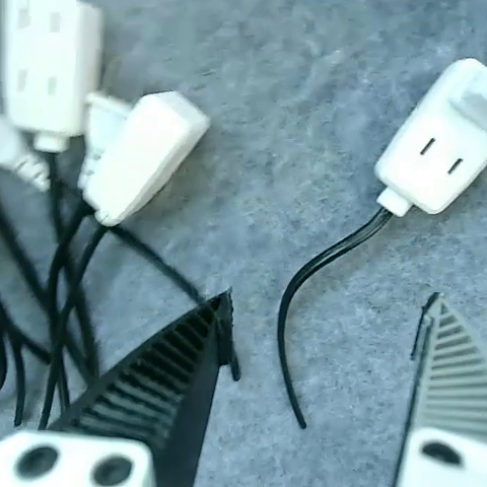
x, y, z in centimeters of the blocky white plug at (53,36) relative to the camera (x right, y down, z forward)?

-7.8, -8.0, 17.7

